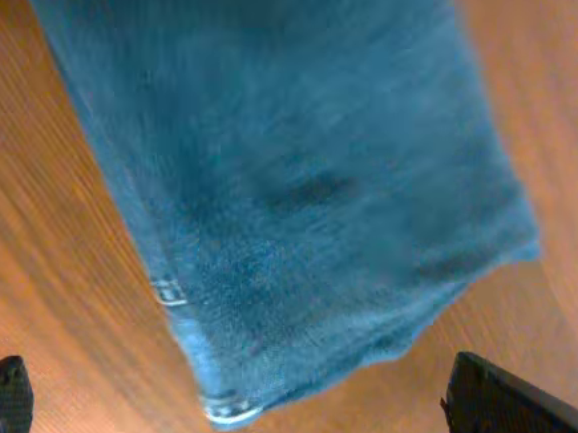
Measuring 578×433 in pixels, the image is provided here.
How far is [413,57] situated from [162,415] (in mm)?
239

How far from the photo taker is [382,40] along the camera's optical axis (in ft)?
0.818

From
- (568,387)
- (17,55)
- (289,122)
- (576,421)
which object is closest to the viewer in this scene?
(576,421)

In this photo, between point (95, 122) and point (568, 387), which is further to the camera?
point (568, 387)

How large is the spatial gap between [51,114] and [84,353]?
0.341ft

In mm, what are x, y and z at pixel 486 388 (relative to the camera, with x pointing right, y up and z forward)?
(37, -33, 85)

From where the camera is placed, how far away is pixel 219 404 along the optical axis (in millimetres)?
214

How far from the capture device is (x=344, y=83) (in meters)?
0.239

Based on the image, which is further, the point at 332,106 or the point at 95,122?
the point at 332,106

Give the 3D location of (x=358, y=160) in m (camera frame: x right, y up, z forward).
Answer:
(0.038, 0.031, 0.247)

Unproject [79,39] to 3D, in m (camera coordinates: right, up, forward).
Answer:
(-0.088, 0.074, 0.172)

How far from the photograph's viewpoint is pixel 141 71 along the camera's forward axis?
18.6cm

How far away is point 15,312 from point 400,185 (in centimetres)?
21.1

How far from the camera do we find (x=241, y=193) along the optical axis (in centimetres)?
21.3

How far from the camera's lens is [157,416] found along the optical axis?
19.9cm

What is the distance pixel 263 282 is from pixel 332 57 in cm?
12.4

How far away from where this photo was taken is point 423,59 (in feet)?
0.871

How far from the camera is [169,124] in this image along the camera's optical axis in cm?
19.3

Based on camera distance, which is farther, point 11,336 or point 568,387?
point 568,387

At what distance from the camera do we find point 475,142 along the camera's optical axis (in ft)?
0.957

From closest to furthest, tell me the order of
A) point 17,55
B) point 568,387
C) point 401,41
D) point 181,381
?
1. point 17,55
2. point 181,381
3. point 401,41
4. point 568,387

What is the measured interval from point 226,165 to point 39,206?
0.086 meters

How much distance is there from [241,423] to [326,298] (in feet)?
0.263
